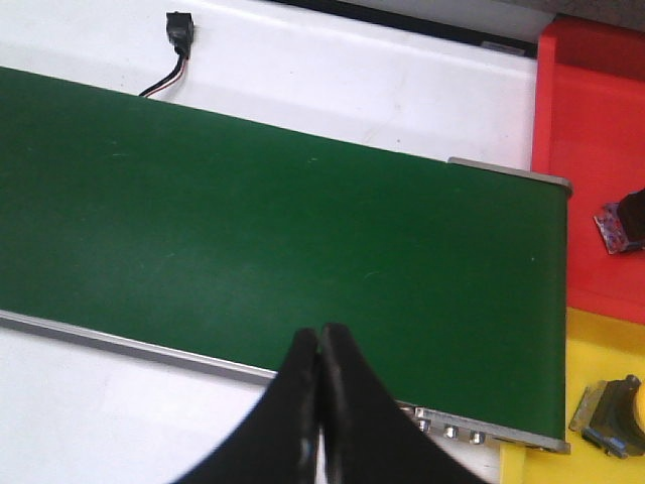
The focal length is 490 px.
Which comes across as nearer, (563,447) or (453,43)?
(563,447)

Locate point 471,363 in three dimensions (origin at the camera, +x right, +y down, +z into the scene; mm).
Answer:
(80, 70, 263)

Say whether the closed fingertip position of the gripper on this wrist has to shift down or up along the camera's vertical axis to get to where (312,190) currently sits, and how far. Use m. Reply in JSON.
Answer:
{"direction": "up", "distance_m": 0.056}

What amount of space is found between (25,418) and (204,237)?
0.159 m

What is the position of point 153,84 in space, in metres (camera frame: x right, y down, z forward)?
(-0.135, -0.120, 0.409)

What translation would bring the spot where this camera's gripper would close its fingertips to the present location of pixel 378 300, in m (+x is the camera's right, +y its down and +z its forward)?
(0.030, 0.007, 0.158)

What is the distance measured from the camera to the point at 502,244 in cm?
29.1

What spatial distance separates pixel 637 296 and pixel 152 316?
1.067 feet

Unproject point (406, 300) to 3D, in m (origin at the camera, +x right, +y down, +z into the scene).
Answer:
(0.049, 0.039, 0.275)

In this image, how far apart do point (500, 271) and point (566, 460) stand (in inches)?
5.13

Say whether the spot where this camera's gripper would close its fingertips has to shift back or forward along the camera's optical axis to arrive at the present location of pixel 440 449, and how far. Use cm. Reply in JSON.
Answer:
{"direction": "back", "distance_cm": 4.8}

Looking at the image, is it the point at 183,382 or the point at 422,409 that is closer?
the point at 422,409

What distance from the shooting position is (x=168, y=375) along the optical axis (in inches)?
12.56

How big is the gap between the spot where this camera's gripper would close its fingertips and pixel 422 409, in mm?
156

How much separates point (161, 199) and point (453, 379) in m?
0.191

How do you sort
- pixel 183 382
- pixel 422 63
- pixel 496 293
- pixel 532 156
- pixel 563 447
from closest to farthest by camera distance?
1. pixel 563 447
2. pixel 496 293
3. pixel 183 382
4. pixel 532 156
5. pixel 422 63

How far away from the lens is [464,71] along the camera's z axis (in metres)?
0.433

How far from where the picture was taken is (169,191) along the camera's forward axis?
29.4 cm

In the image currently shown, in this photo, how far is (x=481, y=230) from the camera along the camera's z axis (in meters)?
0.294

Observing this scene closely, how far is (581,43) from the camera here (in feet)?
1.371

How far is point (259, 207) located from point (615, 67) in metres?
0.343

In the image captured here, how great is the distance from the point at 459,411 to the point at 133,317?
0.175 meters

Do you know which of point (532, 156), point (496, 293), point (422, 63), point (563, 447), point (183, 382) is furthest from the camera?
point (422, 63)

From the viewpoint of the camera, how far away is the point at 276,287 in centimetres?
27.4

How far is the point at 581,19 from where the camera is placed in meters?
0.401

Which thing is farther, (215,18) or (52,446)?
(215,18)

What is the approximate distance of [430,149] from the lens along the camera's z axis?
398mm
